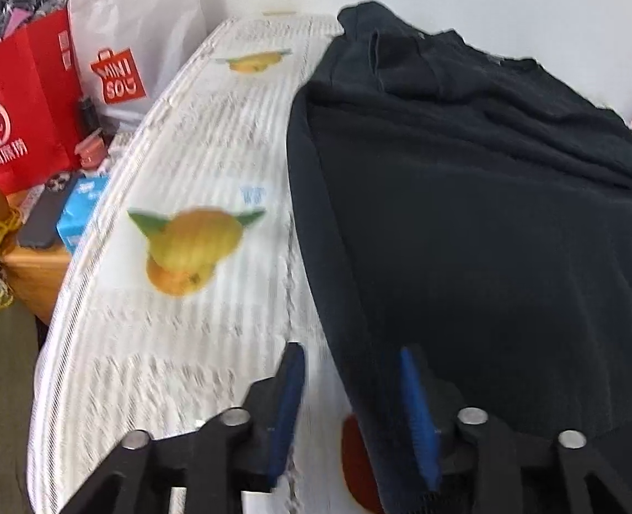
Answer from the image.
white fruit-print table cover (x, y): (x=182, y=190)
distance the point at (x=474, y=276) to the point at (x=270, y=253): 11.2 cm
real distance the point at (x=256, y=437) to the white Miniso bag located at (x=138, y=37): 52.7 cm
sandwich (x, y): sandwich not found
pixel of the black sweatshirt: (x=513, y=235)
